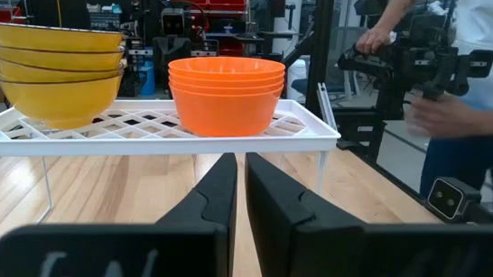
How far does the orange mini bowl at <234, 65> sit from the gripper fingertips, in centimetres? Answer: around 25.4 centimeters
